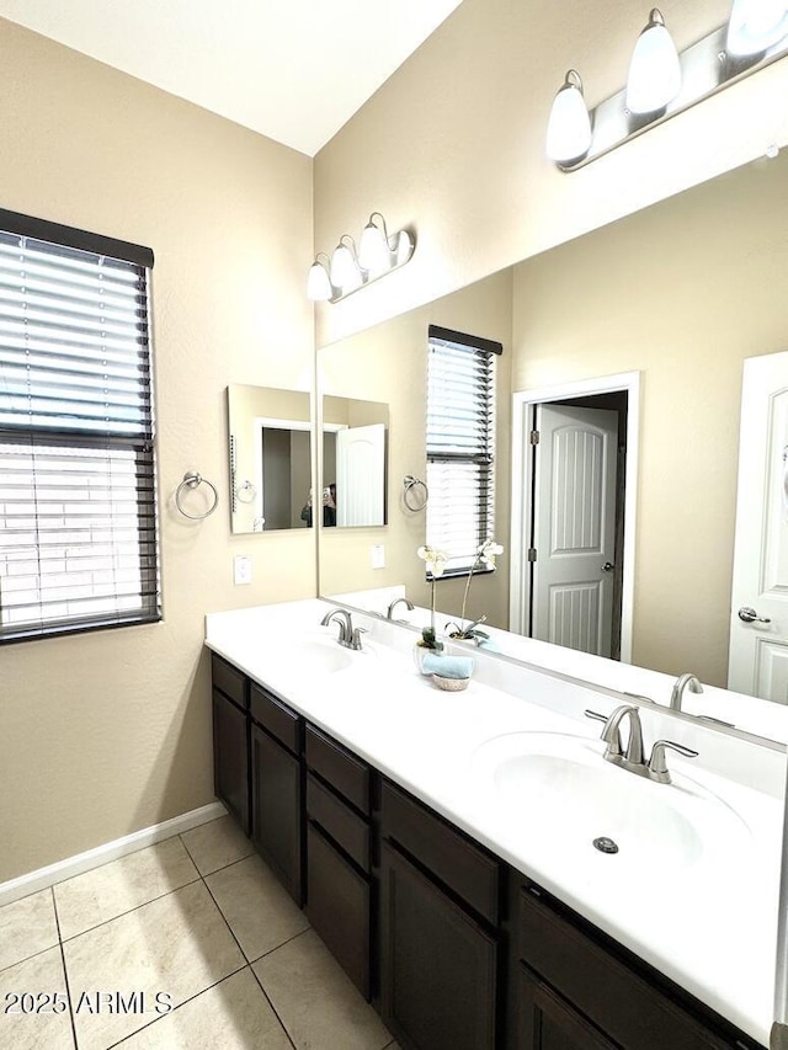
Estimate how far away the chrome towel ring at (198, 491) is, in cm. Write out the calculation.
Opposite edges: (196, 472), (196, 522)
Actual size ≈ 20.3 cm
Size in the image = 522 - 472 = 50 px
Focal length ≈ 520 px
Distance = focal length × actual size / size in the image = 520 × 20.3 / 50 = 211.1 cm
